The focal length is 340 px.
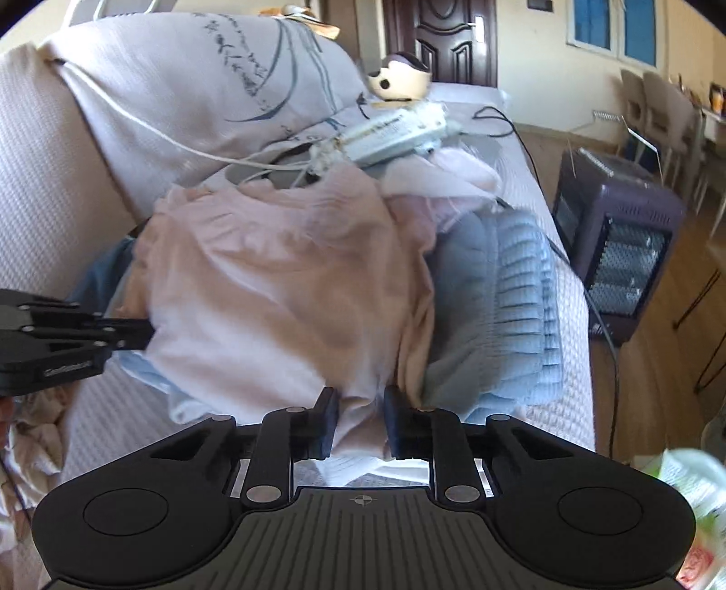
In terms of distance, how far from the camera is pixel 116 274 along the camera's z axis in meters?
0.31

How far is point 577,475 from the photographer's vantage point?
5.5 centimetres

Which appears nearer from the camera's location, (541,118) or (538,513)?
(538,513)

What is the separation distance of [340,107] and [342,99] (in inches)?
2.42

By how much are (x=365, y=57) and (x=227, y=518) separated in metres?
3.17

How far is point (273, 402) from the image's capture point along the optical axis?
146mm

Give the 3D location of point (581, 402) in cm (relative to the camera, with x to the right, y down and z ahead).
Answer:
(16.5, 6.7, 21.5)

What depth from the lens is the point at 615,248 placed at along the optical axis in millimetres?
547

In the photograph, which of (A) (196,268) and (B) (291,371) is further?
(A) (196,268)

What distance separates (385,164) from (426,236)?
269mm

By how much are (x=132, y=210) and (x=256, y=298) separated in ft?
1.53

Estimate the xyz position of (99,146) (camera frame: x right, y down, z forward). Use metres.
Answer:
(-0.439, -0.277, 0.376)

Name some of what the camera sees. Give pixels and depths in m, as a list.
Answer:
- grey ribbed garment (499, 295): 0.138 m
- heater (622, 263): 0.563 m

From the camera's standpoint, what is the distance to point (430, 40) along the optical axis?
2375mm

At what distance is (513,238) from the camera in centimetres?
14.6

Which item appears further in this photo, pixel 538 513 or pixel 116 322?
pixel 116 322

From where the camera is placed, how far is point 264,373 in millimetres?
150

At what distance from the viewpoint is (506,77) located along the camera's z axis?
2.29 metres
